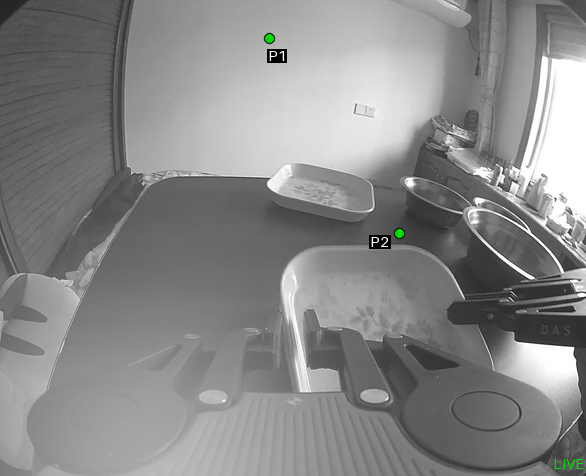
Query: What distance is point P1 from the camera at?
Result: 142.0 cm
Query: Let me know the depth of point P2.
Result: 34.3 cm
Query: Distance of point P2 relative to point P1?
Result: 182.0 cm
